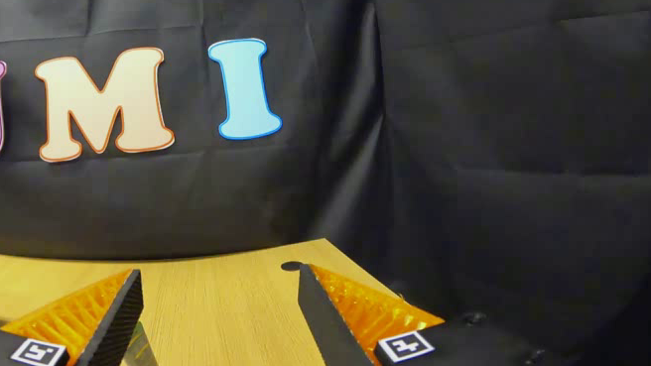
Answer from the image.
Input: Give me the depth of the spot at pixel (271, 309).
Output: Approx. 24.2 in.
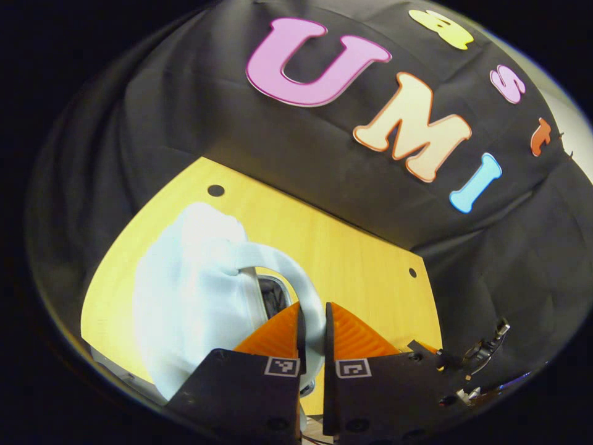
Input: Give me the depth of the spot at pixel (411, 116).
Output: Approx. 15.8 in.
